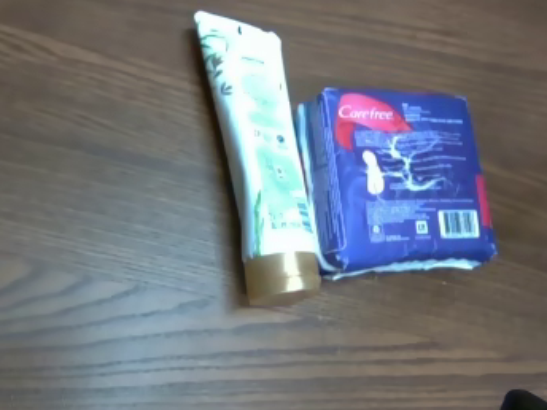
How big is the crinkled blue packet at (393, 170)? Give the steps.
Real span: about 12.4 cm
Endpoints: (379, 91), (411, 270)
Span in the image = sqrt((411 - 379)^2 + (270 - 91)^2) = 182 px
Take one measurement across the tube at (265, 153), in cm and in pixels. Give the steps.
Real span: about 4.9 cm
Endpoints: (228, 161), (297, 147)
Span in the image = sqrt((297 - 228)^2 + (161 - 147)^2) = 70 px
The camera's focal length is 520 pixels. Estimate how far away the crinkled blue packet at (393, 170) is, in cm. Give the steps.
Distance = focal length * real span / span in the image = 520 * 12.4 / 182 = 35.4 cm
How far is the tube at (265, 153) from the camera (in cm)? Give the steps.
Distance = focal length * real span / span in the image = 520 * 4.9 / 70 = 36.4 cm
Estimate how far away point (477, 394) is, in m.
0.384
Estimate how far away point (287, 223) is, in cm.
32.6
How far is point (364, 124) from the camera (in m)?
0.346
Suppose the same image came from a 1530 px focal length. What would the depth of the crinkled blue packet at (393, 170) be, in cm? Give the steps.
Distance = focal length * real span / span in the image = 1530 * 12.4 / 182 = 104.2 cm
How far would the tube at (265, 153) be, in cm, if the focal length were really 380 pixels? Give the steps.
Distance = focal length * real span / span in the image = 380 * 4.9 / 70 = 26.6 cm
